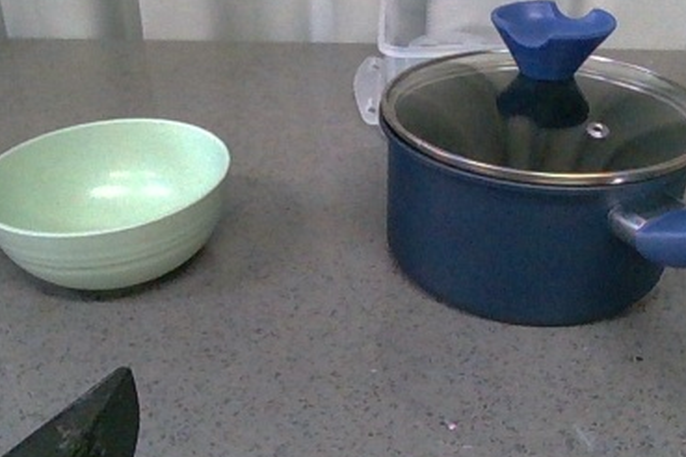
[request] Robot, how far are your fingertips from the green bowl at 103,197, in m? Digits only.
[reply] 0.39
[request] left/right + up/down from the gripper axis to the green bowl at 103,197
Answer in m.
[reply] left: 0.17; down: 0.14
